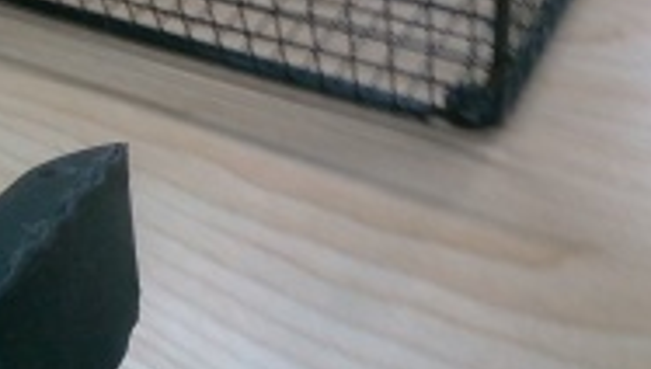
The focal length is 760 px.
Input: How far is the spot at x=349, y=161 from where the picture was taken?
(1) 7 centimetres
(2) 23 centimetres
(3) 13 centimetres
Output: (2) 23 centimetres
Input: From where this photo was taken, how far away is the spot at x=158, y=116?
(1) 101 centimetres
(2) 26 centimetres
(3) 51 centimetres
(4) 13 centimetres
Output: (2) 26 centimetres
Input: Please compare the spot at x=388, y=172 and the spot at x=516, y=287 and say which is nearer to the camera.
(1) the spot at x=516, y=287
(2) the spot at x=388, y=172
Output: (1) the spot at x=516, y=287
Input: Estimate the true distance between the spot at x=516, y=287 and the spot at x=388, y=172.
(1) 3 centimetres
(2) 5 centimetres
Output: (2) 5 centimetres
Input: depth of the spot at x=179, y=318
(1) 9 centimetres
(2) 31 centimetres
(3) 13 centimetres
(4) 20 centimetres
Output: (4) 20 centimetres
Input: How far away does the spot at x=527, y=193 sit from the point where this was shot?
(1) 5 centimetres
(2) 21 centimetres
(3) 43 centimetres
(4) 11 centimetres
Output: (2) 21 centimetres
